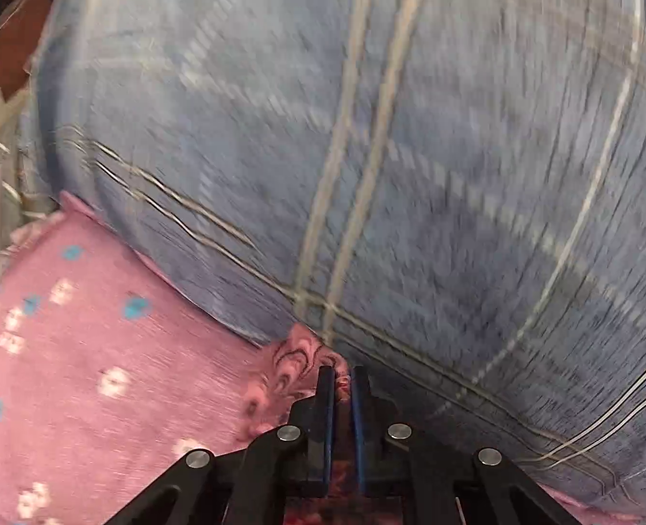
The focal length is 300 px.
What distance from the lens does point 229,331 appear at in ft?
0.631

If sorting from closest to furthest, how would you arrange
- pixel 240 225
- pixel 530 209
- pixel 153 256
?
pixel 530 209, pixel 240 225, pixel 153 256

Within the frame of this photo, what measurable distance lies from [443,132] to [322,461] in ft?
0.306

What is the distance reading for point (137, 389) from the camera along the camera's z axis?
0.503ft

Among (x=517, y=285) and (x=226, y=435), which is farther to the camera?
(x=226, y=435)

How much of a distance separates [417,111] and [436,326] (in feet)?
0.249

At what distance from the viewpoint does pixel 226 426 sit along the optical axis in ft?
0.487

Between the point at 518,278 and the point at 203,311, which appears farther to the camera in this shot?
the point at 203,311

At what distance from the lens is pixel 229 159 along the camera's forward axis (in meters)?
0.114

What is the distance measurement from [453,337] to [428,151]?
0.068m

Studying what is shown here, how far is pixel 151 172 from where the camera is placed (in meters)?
0.146

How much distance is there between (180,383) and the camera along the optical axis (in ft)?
0.532

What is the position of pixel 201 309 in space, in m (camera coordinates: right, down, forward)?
(-0.088, 0.032, 0.199)

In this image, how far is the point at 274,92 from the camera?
8.9 cm

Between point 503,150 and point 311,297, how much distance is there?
0.097 m

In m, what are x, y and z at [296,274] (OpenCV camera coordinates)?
(-0.011, 0.005, 0.129)

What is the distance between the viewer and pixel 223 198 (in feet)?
0.420

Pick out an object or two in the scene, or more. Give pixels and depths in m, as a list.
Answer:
- large blue checked pillow (429, 160): 0.077 m
